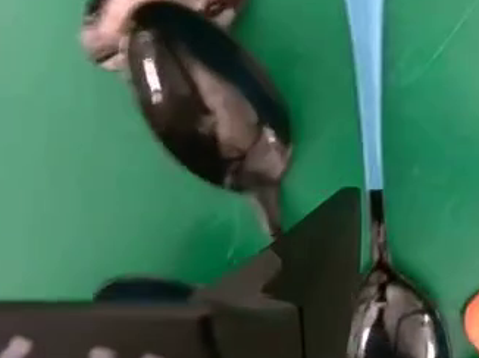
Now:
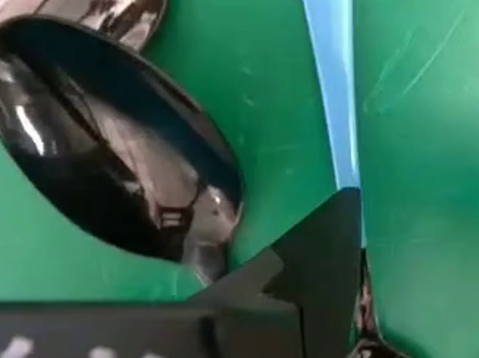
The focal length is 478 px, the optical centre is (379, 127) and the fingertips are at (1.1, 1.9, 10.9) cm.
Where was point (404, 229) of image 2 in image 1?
[416, 180]
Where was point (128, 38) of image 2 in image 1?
[221, 18]
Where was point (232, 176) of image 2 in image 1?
[285, 124]
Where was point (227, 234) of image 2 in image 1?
[278, 173]
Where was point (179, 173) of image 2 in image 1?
[246, 119]
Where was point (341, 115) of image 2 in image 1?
[370, 89]
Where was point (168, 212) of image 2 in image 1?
[235, 149]
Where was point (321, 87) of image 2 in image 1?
[357, 62]
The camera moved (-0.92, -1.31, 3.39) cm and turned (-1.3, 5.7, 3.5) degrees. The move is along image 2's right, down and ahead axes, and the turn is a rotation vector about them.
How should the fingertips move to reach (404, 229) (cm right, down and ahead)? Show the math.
Same point in image 1: (416, 180)
Lens distortion: small
Without the rotation = (416, 180) rotated by (1.3, -5.7, -3.5) degrees = (371, 168)
Shift in y = 168 - 229 = -61 px
Pixels from centre = 168 - 127 = 41 px
Depth = (focal length × move down - pixels from centre × move ahead) / shift = (478 × (-1.31) - 41 × 3.39) / (-61) = (-626.18 - 138.99) / (-61) = -765.17 / (-61) = 12.5 cm
Right of the camera = (x - centre x) × depth / focal length = (404 - 379) × 12.5 / 478 = 0.7 cm
Down from the camera = (y - centre y) × depth / focal length = (229 - 127) × 12.5 / 478 = 2.7 cm
Offset = (right, down, depth) - fingertips = (0.7, 2.7, 12.5) - (1.1, 1.9, 10.9) = (-0.4, 0.8, 1.6) cm
Would the fingertips close on that exact spot? maybe
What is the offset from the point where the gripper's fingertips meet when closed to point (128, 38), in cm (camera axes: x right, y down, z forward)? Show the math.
Same point in image 1: (221, 18)
Lens distortion: small
Without the rotation = (221, 18) rotated by (1.3, -5.7, -3.5) degrees = (158, 14)
Shift in x = 158 - 128 = 30 px
Pixels from centre = 158 - 379 = -221 px
Depth = (focal length × move right - pixels from centre × move ahead) / shift = (478 × (-0.92) - (-221) × 3.39) / 30 = (-439.76 - (-749.19)) / 30 = 309.43 / 30 = 10.3 cm
Right of the camera = (x - centre x) × depth / focal length = (128 - 379) × 10.3 / 478 = -5.4 cm
Down from the camera = (y - centre y) × depth / focal length = (38 - 127) × 10.3 / 478 = -1.9 cm
Offset = (right, down, depth) - fingertips = (-5.4, -1.9, 10.3) - (1.1, 1.9, 10.9) = (-6.5, -3.8, -0.6) cm
Would the fingertips close on that exact spot? no
